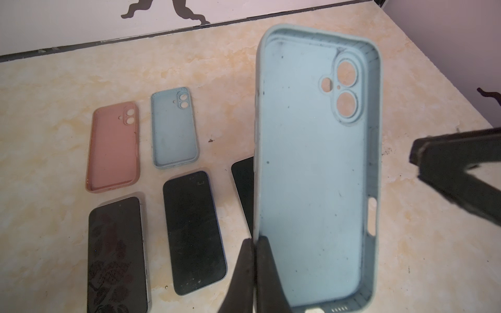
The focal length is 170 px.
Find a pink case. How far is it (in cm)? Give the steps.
Position in the image: (113, 146)
Edges: (112, 104), (112, 189)
Apparent size = 189 - 104 = 85 px
Actual size ≈ 15.3 cm
Depth = focal length * actual size / apparent size = 170 * 15.3 / 85 = 30.6 cm
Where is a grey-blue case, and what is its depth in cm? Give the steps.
Position in the image: (173, 130)
Edges: (152, 130), (194, 124)
Apparent size = sqrt((194 - 152)^2 + (130 - 124)^2) = 42 px
Actual size ≈ 7.6 cm
Depth = focal length * actual size / apparent size = 170 * 7.6 / 42 = 30.8 cm
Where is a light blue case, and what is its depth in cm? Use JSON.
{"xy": [312, 176], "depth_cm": 10.3}
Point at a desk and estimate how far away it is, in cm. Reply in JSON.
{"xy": [406, 257], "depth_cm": 26.1}
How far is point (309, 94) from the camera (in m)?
0.102
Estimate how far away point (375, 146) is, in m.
0.109
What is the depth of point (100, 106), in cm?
33.2
